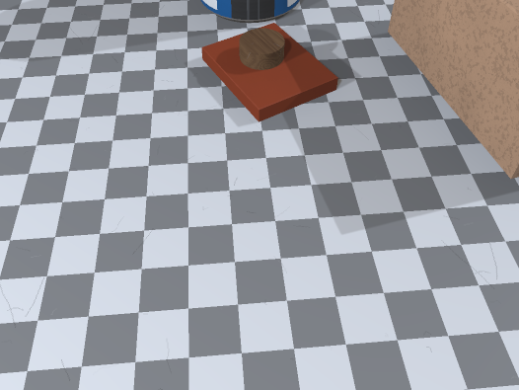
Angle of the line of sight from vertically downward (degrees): 39
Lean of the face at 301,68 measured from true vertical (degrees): 90
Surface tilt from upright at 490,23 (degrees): 0
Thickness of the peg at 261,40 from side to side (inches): 1
